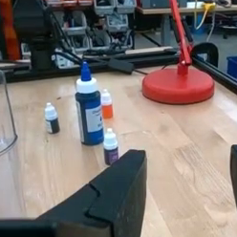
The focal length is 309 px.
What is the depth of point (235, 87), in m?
0.65
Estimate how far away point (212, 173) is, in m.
0.40
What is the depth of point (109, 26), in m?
2.36
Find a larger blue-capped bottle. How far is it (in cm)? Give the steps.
Pixel: (89, 107)
Opposite edges: (83, 61), (94, 145)
Span in the image = sqrt((94 - 83)**2 + (145 - 61)**2) = 85 px
Real span ~ 12.3 cm
Depth = focal length * real span / span in the image = 309 * 12.3 / 85 = 44.7 cm
